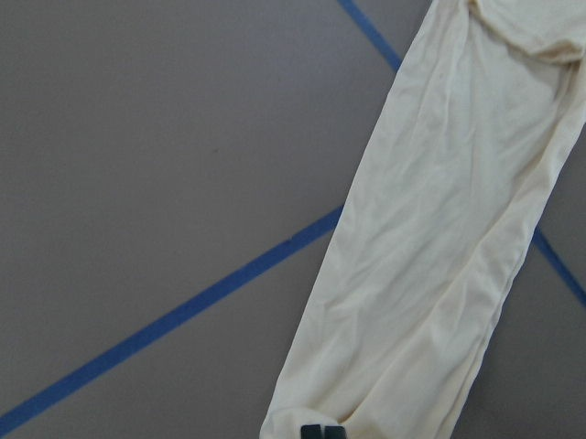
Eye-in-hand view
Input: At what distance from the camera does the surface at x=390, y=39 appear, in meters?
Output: 0.315
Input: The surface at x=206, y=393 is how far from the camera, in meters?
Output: 0.236
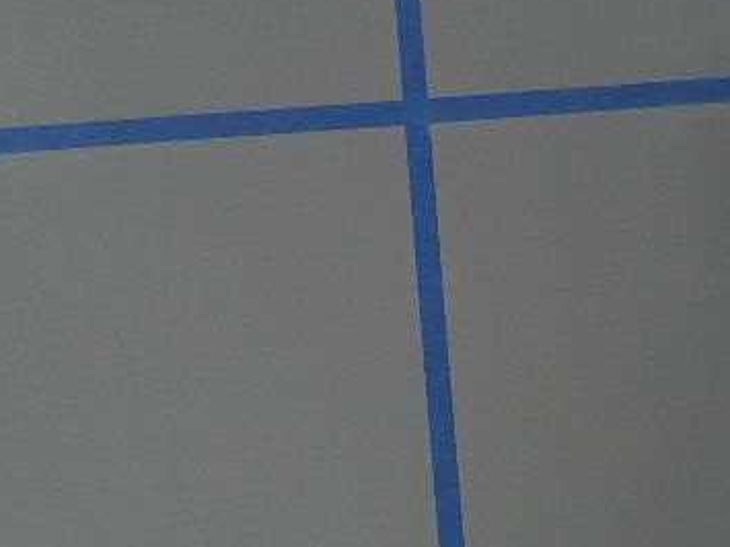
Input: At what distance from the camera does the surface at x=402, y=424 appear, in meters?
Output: 0.369
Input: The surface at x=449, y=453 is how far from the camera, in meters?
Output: 0.368
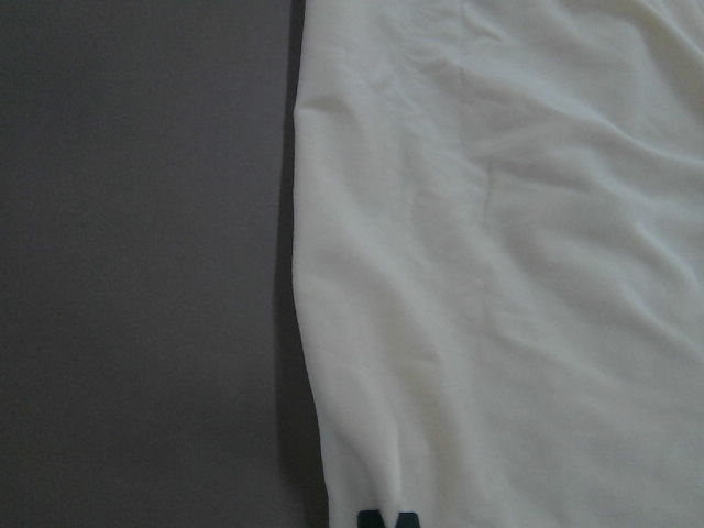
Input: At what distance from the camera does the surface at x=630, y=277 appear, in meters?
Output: 0.214
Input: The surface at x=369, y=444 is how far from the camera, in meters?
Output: 0.160
